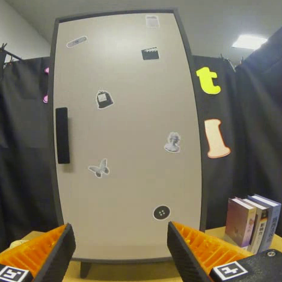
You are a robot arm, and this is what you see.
<question>Please work out how wide the closed cabinet near x=126, y=135 is. Answer in inches. Round it. Answer in JSON.</question>
<answer>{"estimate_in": 14}</answer>
<question>What's the depth of the closed cabinet near x=126, y=135 in this frame (inches)? Round it. Answer in JSON.</question>
<answer>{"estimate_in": 18}</answer>
